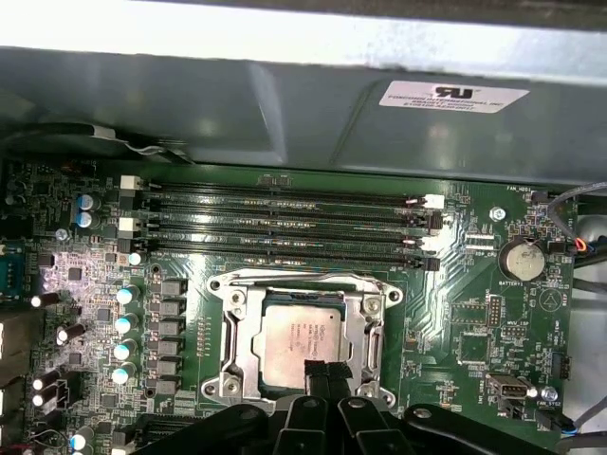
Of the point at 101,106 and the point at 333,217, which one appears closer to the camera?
the point at 101,106

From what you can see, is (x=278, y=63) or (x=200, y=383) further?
(x=200, y=383)

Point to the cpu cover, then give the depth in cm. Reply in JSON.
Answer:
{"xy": [369, 318], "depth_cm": 19.2}

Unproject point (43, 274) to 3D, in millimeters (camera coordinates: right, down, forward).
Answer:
(-138, 22, 197)

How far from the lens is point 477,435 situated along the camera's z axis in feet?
0.314

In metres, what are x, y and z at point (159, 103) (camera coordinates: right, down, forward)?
(-0.045, -0.040, 0.117)

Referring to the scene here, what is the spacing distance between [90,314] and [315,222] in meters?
0.129

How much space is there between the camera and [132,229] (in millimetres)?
178

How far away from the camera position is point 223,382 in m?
0.194

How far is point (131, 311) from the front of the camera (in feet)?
0.647

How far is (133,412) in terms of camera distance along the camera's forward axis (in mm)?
198

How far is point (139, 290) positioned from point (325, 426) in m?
0.139

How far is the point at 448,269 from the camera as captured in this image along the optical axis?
19.8cm

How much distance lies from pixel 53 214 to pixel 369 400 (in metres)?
0.183

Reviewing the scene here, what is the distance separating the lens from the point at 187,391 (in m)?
0.198

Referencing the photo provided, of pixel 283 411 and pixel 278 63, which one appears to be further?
pixel 283 411

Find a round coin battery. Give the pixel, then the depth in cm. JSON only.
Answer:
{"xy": [521, 259], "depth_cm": 19.2}

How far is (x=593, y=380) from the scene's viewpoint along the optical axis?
0.700ft

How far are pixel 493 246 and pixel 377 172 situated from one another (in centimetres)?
7.5
